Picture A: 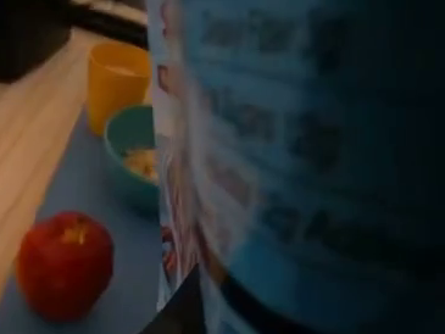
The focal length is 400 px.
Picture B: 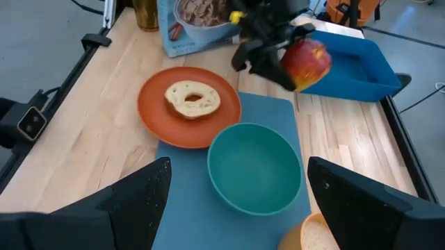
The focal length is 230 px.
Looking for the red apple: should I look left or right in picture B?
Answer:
right
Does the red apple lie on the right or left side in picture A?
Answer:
left
